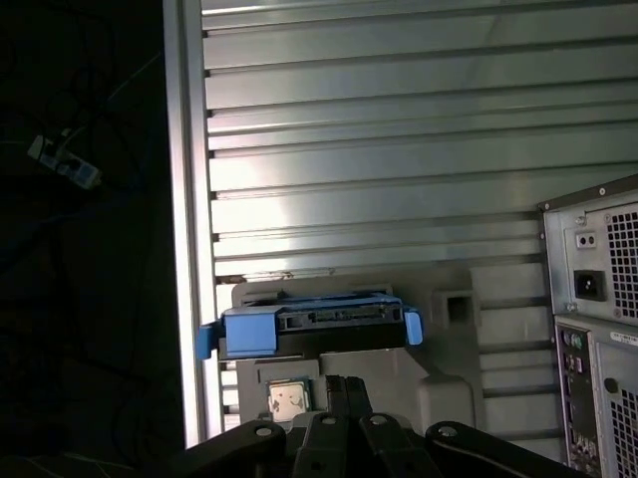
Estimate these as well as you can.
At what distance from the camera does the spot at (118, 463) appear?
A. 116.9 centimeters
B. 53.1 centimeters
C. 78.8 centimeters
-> A
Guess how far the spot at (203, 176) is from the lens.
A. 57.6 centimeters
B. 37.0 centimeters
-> B
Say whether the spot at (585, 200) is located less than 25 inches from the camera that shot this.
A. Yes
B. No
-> A
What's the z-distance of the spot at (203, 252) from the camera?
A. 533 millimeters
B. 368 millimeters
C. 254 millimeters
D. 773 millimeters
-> B
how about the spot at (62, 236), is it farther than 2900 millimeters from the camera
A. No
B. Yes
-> A
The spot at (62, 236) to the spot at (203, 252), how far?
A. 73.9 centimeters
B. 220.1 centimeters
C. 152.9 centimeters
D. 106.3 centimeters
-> D
